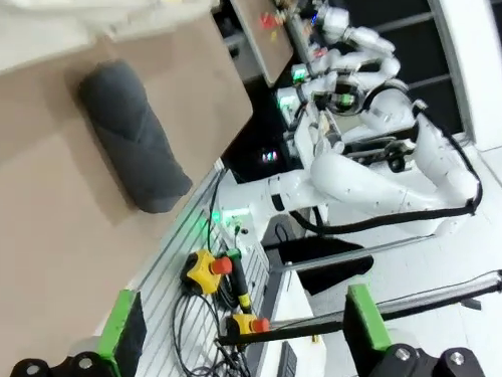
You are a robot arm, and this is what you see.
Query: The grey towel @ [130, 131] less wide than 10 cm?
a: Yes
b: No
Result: a
